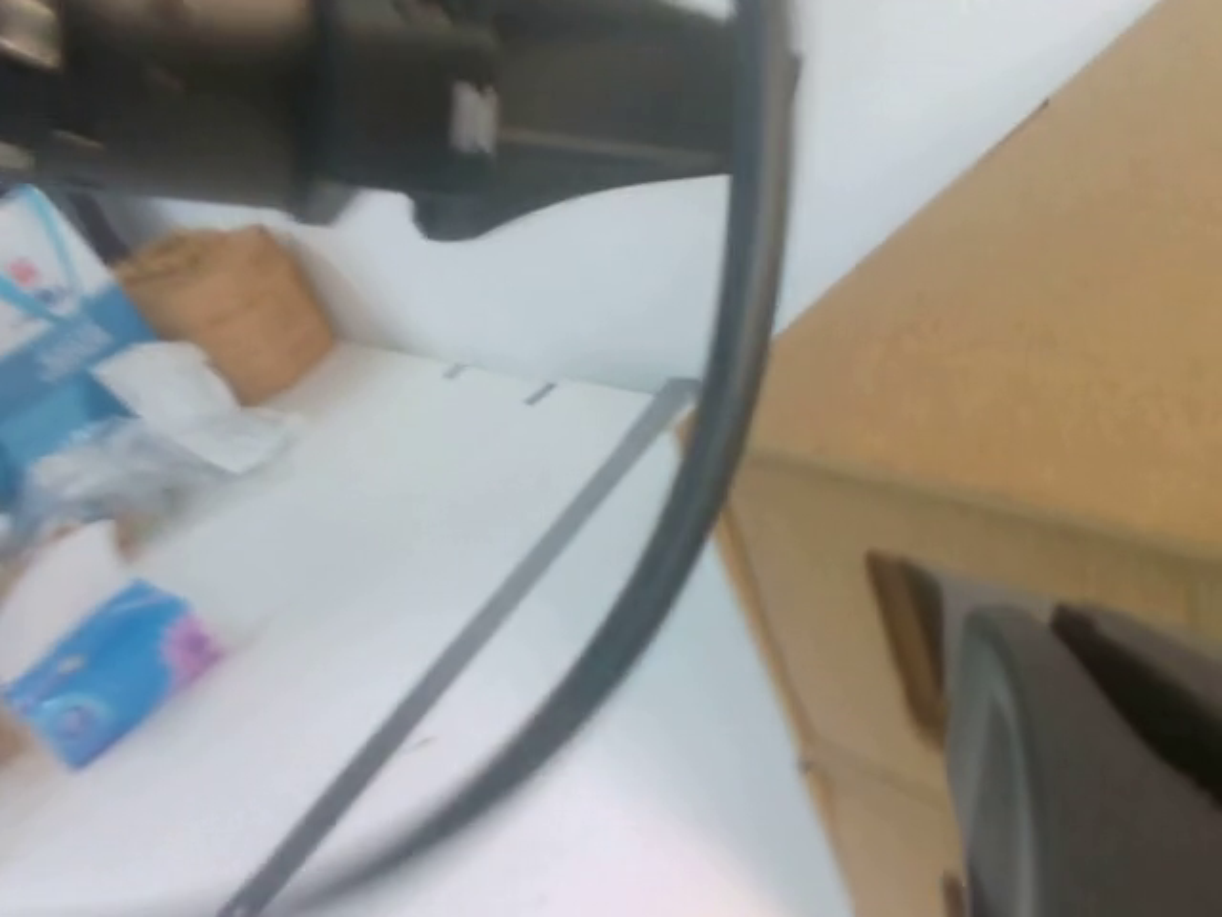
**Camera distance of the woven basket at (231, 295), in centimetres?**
That's 131 centimetres.

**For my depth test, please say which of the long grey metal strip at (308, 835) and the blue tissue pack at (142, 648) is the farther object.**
My answer is the blue tissue pack.

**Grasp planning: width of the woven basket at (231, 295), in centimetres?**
Approximately 16 centimetres.

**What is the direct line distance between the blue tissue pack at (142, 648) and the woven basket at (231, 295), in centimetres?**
57 centimetres or so.

